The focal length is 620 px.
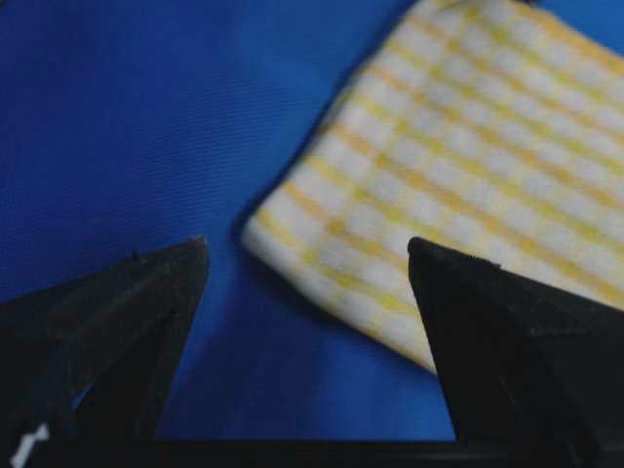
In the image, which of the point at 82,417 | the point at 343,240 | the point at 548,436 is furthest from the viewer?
the point at 343,240

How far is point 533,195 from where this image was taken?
199 mm

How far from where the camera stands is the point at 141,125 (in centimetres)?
20.1

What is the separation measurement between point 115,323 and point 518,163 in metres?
0.146

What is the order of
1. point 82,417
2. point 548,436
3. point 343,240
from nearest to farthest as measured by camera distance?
1. point 548,436
2. point 82,417
3. point 343,240

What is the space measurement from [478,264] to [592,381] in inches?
1.90

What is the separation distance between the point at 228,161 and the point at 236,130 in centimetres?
1.2

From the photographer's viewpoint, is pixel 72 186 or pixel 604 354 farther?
pixel 72 186

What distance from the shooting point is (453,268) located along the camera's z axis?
0.427ft

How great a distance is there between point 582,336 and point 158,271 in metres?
0.081

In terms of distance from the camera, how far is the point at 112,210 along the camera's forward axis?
19.1 centimetres

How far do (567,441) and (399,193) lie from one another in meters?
0.121

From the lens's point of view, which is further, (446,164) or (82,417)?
(446,164)

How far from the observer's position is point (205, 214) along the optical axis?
0.192 meters

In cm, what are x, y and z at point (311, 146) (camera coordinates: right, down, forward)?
(0.3, -2.7, 20.4)

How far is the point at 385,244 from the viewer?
191mm

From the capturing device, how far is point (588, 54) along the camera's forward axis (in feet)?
0.714

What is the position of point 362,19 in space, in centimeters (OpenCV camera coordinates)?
(2.2, -7.6, 22.4)

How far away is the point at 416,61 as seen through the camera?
21.7 cm

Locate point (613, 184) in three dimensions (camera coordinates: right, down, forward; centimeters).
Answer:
(10.1, -1.5, 20.0)

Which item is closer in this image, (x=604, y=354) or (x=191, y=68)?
(x=604, y=354)

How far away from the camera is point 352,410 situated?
17.8 cm

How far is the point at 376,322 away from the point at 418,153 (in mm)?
60
